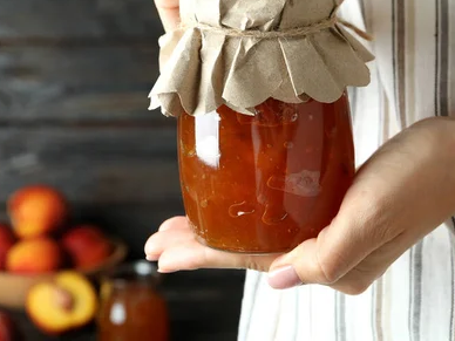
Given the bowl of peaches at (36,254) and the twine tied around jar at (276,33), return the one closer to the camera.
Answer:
the twine tied around jar
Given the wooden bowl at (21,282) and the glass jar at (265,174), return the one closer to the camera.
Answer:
the glass jar
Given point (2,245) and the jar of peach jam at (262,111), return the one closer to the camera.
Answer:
the jar of peach jam at (262,111)
